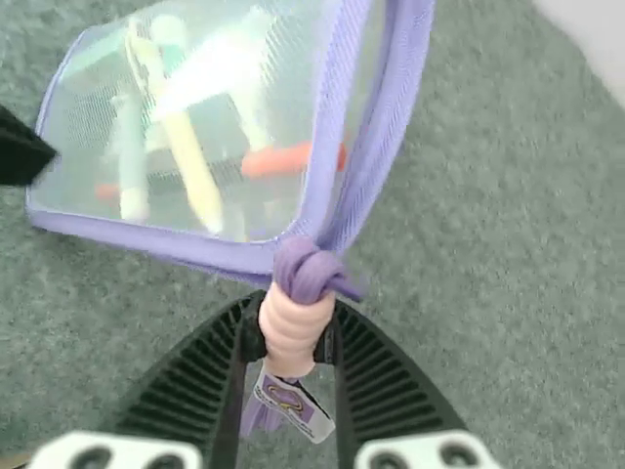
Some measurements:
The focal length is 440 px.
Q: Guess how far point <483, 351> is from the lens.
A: 35.5 centimeters or so.
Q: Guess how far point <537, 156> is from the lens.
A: 40.2 centimeters or so.
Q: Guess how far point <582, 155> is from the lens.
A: 42.4 centimeters or so.
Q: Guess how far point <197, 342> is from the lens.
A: 10.5 centimeters or so.
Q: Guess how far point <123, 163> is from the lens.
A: 20.6 centimeters or so.
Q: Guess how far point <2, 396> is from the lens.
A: 23.5 centimeters or so.
